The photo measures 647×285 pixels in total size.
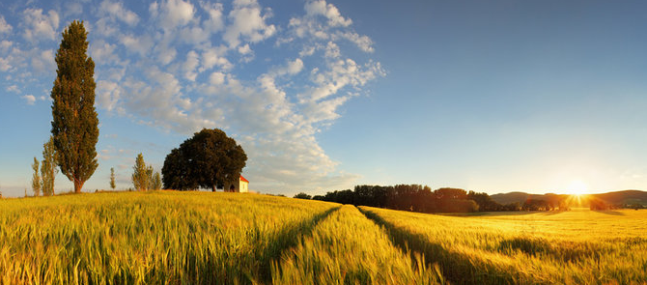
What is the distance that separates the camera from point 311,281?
1.82 meters

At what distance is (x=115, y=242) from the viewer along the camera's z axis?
2830mm

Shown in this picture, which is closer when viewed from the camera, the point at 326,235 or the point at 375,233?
the point at 326,235

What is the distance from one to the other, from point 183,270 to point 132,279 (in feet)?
1.22

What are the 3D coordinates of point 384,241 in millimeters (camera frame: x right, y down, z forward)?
(979, 1554, 4219)

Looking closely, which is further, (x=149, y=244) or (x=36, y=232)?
(x=36, y=232)

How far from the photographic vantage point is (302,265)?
2269mm

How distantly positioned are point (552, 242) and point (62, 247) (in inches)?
297

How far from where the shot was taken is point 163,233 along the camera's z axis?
12.3ft

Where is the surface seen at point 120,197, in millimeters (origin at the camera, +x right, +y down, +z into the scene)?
(-11536, 3248, 16724)

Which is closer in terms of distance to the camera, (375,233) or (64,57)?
(375,233)

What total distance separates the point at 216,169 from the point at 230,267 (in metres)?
43.0

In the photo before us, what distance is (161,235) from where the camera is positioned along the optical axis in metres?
3.45

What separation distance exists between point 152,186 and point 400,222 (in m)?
72.2

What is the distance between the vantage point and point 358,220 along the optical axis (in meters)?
8.65

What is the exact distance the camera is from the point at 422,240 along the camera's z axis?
5767mm

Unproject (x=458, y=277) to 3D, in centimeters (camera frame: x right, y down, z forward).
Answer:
(195, 195, 378)

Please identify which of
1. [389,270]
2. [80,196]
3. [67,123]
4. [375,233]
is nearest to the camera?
[389,270]

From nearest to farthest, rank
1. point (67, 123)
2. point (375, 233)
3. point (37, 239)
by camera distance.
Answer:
point (37, 239), point (375, 233), point (67, 123)

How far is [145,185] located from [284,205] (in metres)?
60.2

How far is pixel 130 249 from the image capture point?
2.42m

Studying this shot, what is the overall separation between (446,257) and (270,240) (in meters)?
2.81

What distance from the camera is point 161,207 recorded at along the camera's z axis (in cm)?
878
